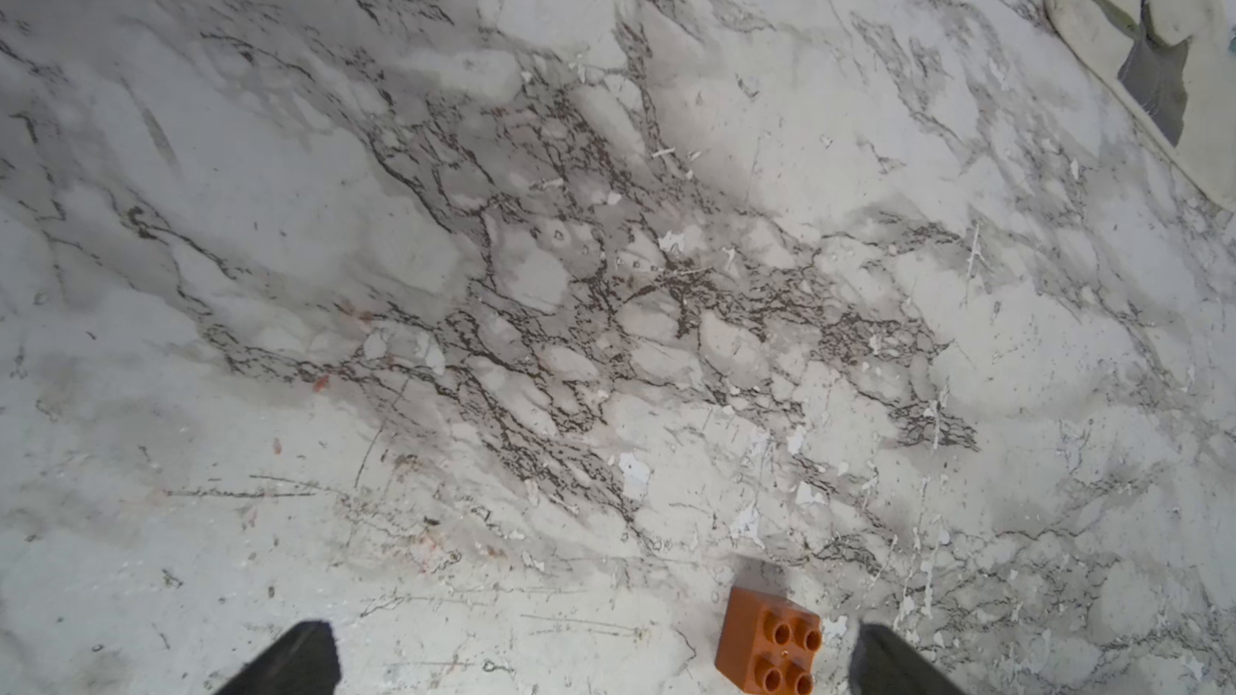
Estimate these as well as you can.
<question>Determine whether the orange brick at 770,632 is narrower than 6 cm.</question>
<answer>yes</answer>
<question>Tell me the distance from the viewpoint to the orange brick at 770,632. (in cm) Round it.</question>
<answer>The depth is 20 cm.</answer>
